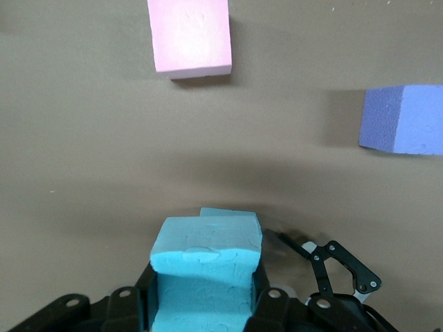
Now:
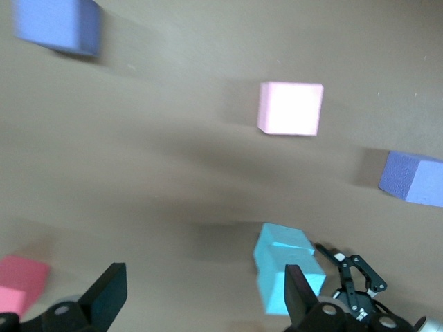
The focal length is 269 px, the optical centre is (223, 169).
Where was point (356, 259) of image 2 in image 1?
[331, 248]
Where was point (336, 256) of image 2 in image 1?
[304, 246]
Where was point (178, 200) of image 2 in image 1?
[84, 193]
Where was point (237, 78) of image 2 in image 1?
[127, 14]
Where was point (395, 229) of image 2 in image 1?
[395, 204]
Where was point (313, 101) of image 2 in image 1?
[214, 11]
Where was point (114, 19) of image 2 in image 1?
out of view
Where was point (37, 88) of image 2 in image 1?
out of view
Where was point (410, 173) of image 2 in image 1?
[394, 110]
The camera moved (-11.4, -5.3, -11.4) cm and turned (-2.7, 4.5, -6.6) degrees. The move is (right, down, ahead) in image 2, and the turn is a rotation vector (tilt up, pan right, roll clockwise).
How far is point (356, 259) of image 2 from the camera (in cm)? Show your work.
In image 1: (331, 248)
Lens distortion: small
Without the rotation = (331, 248) rotated by (2.7, -4.5, 6.6) degrees = (297, 243)
Parallax in x = 297 − 356 = -59 px
Pixels from centre = 297 − 223 = 74 px
Depth = (focal length × move right − pixels from centre × move ahead) ÷ parallax = (269 × (-11.4) − 74 × (-11.4)) ÷ (-59) = (-3066.6 − (-843.6)) ÷ (-59) = -2223 ÷ (-59) = 37.7 cm
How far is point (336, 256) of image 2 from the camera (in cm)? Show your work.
In image 1: (304, 246)
Lens distortion: small
Without the rotation = (304, 246) rotated by (2.7, -4.5, 6.6) degrees = (272, 238)
Parallax in x = 272 − 336 = -64 px
Pixels from centre = 272 − 223 = 49 px
Depth = (focal length × move right − pixels from centre × move ahead) ÷ parallax = (269 × (-11.4) − 49 × (-11.4)) ÷ (-64) = (-3066.6 − (-558.6)) ÷ (-64) = -2508 ÷ (-64) = 39.2 cm
